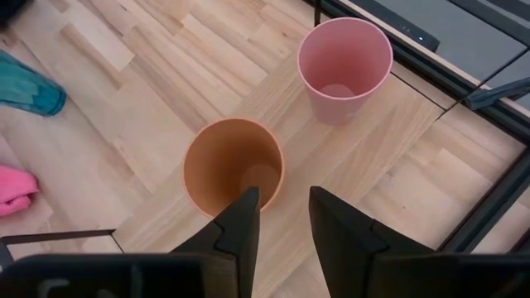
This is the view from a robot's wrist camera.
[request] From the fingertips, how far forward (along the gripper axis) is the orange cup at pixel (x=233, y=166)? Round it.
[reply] Approx. 18 cm.
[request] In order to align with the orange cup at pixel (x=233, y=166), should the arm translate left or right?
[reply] Easy: left.
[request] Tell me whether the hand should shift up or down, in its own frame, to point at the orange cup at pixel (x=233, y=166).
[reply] It's down.
